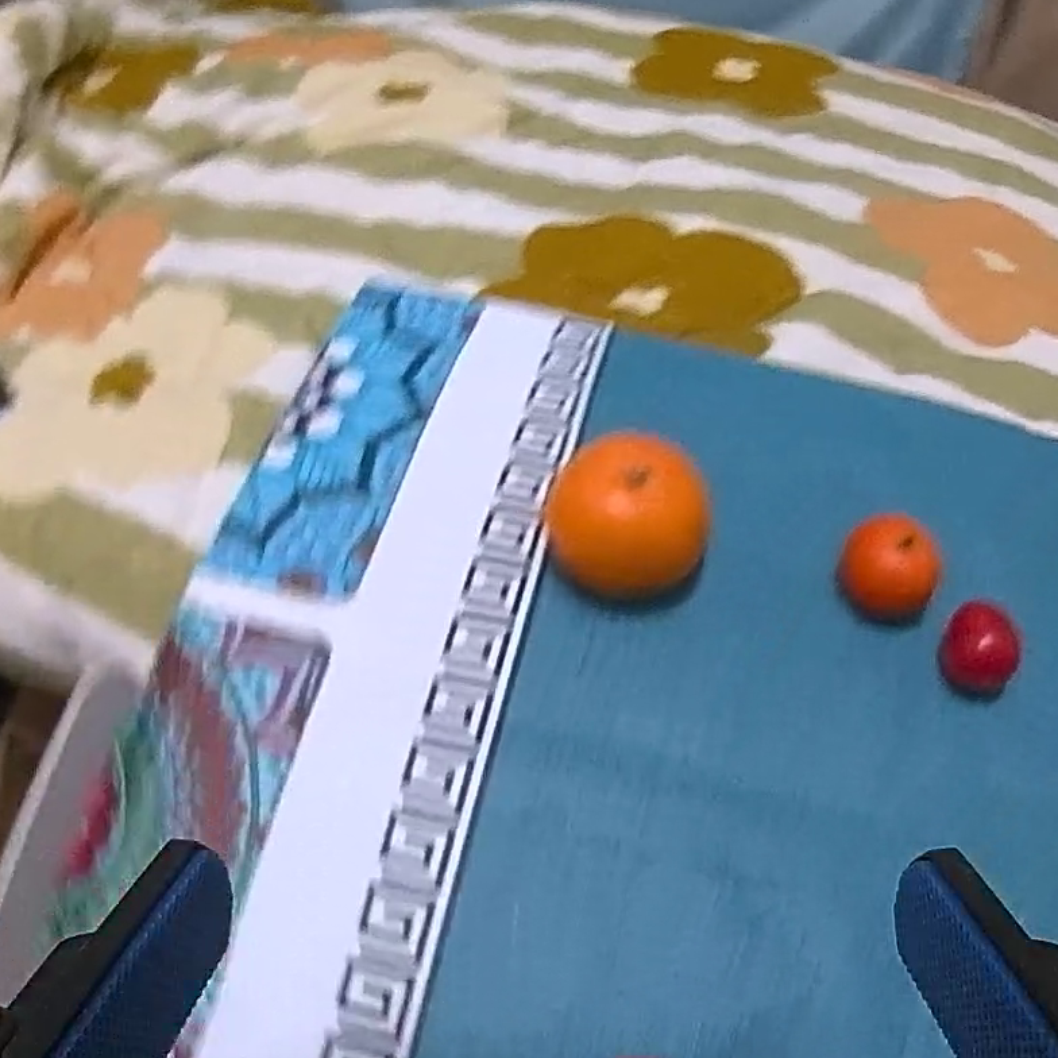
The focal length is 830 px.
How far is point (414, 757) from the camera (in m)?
0.27
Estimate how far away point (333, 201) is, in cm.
76.2
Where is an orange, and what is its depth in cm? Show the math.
Position in the image: (628, 501)
Endpoints: (626, 432), (626, 599)
Size in pixels = 599 - 432 = 167 px
Actual size ~ 5.8 cm
Depth = focal length * actual size / size in pixels = 830 * 5.8 / 167 = 28.8 cm
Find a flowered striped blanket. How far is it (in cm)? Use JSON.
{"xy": [73, 275], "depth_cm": 71.2}
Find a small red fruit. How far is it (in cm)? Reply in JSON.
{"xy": [980, 648], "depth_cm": 27.3}
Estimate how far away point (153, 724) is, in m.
0.27
